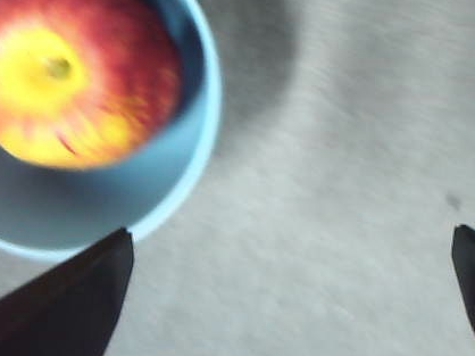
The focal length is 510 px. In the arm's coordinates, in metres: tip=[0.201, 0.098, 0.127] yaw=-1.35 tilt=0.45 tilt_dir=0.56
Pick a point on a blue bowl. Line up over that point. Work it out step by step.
Blue bowl: pixel (32, 212)
Going straight down, the gripper lands at: (331, 199)
Error right in the image ≈ -0.116 m
Error up in the image ≈ -0.004 m
Image right, in the arm's axes = (cos(yaw), sin(yaw)) = (cos(-1.35), sin(-1.35)) = (0.219, -0.976)
Image up, in the arm's axes = (-sin(yaw), cos(yaw)) = (0.976, 0.219)
Move = error right × image right + error up × image up = -0.116 × (0.219, -0.976) + (-0.004) × (0.976, 0.219) = (-0.029, 0.112) m
New position = tip + move = (0.201, 0.098) + (-0.029, 0.112) = (0.172, 0.210) m
Distance to move = √((-0.029)² + 0.112²) = 0.116 m
Lined up to begin with (within 0.02 m)? 0.116 ≥ 0.02, so no
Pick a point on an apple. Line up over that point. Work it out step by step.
Apple: pixel (73, 76)
Going straight down, the gripper lands at: (331, 199)
Error right in the image ≈ -0.083 m
Error up in the image ≈ 0.046 m
Image right, in the arm's axes = (cos(yaw), sin(yaw)) = (cos(-1.35), sin(-1.35)) = (0.219, -0.976)
Image up, in the arm's axes = (-sin(yaw), cos(yaw)) = (0.976, 0.219)
Move = error right × image right + error up × image up = -0.083 × (0.219, -0.976) + 0.046 × (0.976, 0.219) = (0.027, 0.091) m
New position = tip + move = (0.201, 0.098) + (0.027, 0.091) = (0.228, 0.189) m
Distance to move = √(0.027² + 0.091²) = 0.095 m
Lined up to begin with (within 0.02 m)? 0.095 ≥ 0.02, so no
